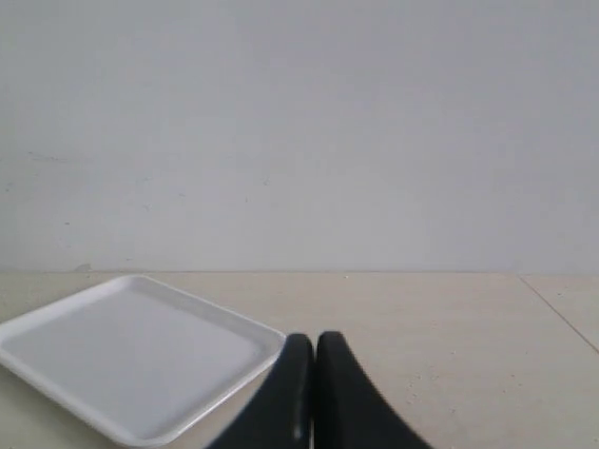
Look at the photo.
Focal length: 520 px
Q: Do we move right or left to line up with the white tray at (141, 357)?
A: left
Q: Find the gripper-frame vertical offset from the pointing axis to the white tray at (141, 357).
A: 8.7 inches down
